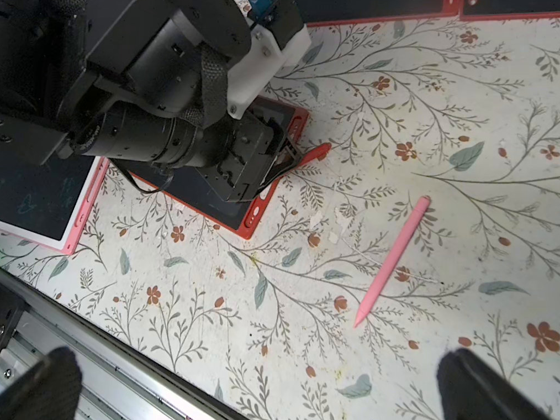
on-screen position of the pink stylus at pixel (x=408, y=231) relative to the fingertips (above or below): above
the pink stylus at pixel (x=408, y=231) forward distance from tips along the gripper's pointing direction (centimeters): 19.8
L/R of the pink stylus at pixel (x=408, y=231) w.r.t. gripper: right
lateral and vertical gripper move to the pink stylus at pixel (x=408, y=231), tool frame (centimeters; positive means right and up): (12.2, -10.8)
